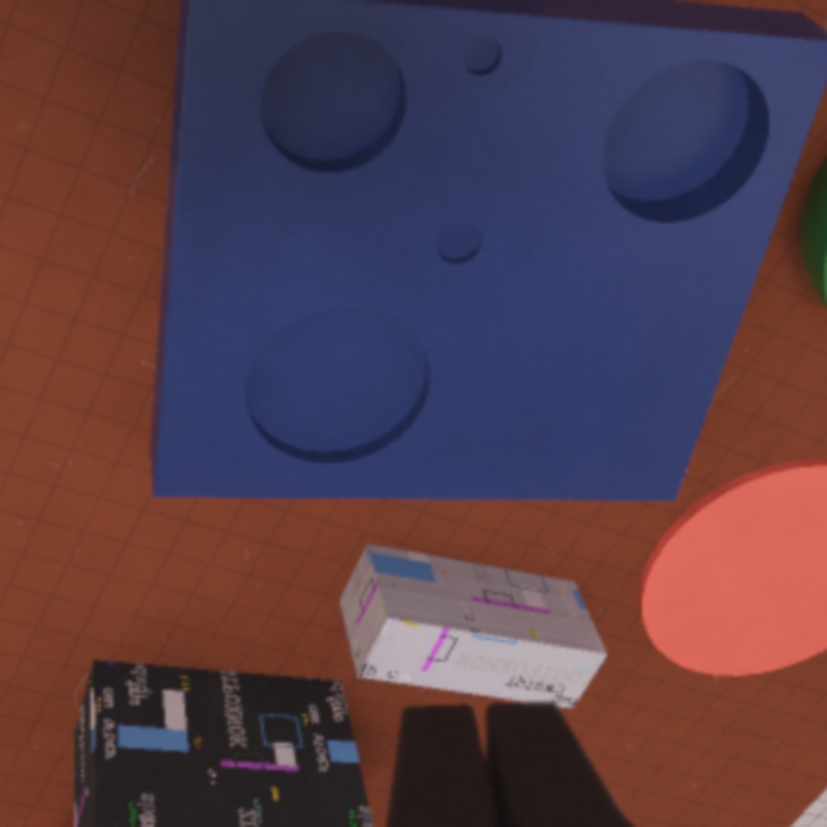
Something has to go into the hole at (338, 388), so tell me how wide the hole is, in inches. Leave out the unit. 2.1
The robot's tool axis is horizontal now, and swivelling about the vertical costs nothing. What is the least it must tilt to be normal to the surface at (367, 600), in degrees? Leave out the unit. 0
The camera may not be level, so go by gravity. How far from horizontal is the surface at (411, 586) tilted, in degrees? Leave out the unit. 90
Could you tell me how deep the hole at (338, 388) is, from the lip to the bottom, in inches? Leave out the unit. 0.2
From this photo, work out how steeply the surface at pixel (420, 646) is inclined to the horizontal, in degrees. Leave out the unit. 0
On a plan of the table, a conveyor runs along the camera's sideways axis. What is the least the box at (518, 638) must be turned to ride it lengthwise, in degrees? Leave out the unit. 23
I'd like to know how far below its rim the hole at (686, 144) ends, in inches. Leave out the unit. 0.5
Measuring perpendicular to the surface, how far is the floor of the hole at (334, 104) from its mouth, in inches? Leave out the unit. 0.3
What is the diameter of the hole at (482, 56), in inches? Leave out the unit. 0.4
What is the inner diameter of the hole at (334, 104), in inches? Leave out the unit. 1.4
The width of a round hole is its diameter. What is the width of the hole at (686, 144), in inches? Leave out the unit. 1.8
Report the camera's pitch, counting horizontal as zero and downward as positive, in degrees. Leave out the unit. 52
